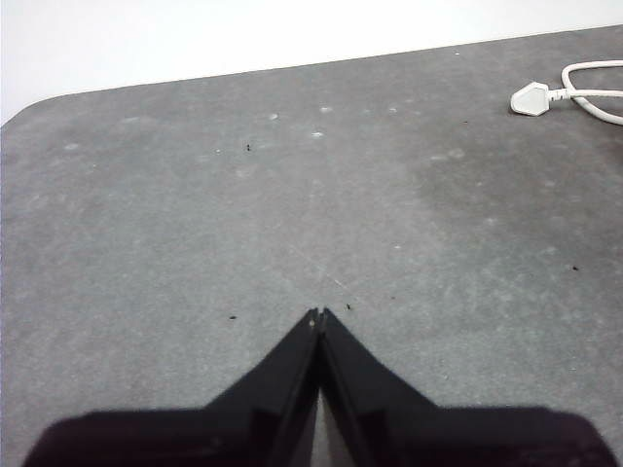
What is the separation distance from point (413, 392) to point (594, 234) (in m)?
0.289

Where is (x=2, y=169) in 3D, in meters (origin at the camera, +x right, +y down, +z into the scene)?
(-0.351, -0.072, 0.492)

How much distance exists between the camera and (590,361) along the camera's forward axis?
231 mm

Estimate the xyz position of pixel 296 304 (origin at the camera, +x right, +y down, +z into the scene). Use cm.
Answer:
(-1.4, 4.5, 28.4)

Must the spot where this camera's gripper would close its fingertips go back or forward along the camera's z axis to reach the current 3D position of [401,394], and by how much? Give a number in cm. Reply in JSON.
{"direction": "back", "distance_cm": 4.0}

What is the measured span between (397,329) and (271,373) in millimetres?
179

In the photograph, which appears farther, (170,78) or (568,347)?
(170,78)

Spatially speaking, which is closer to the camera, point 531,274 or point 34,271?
point 531,274

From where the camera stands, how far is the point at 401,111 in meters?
0.516

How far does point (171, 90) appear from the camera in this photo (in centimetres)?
65.7

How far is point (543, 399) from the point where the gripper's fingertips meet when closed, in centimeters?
15.2

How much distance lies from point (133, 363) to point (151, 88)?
532 millimetres

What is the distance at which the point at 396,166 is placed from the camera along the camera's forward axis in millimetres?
414

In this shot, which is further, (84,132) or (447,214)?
(84,132)

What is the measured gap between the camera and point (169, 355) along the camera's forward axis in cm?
26.1

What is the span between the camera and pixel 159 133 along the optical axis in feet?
1.742

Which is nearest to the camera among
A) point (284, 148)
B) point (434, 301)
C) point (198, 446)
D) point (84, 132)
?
point (198, 446)

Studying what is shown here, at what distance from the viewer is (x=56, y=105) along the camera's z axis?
2.146 feet

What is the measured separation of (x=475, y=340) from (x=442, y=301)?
0.033 meters

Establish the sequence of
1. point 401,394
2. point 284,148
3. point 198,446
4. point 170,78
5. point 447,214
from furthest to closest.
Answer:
1. point 170,78
2. point 284,148
3. point 447,214
4. point 401,394
5. point 198,446

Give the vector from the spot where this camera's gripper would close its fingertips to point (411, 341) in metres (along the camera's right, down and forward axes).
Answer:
(0.051, 0.032, 0.128)

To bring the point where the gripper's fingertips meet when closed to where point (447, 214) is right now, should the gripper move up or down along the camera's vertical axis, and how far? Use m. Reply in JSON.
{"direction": "up", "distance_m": 0.045}

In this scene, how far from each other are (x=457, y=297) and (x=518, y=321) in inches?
1.45

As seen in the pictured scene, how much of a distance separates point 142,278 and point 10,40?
0.533 m

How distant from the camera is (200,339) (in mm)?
269

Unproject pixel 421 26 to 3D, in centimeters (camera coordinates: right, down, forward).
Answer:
(16.0, -32.2, 68.8)

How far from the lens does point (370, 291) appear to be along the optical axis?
0.287 meters
